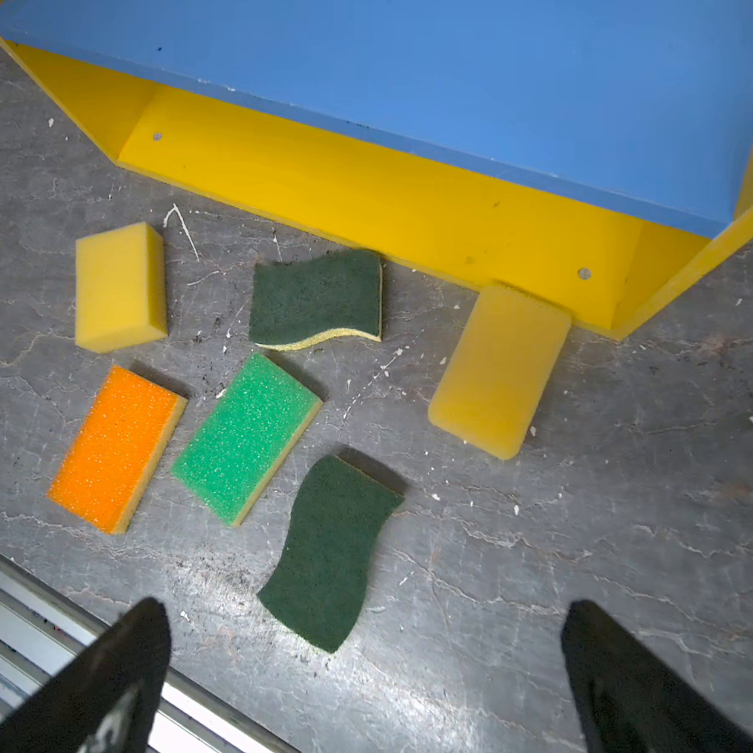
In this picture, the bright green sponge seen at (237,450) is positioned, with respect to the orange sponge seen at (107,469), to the right.
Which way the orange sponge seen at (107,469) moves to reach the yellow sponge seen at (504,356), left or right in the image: right.
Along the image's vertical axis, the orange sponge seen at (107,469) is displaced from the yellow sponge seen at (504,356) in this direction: down.
